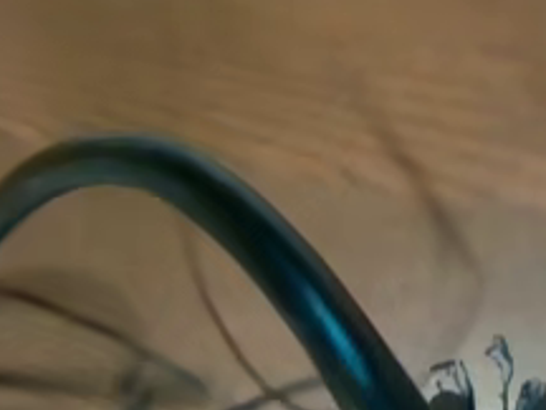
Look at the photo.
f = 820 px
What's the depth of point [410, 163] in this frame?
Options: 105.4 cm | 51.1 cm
51.1 cm
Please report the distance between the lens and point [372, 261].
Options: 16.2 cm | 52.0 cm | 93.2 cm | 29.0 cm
52.0 cm
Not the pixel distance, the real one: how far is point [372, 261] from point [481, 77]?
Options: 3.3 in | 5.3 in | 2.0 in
5.3 in
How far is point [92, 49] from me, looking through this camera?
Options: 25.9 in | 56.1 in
25.9 in
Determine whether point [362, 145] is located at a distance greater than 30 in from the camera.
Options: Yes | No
No
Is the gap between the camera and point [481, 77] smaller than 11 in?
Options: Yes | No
No
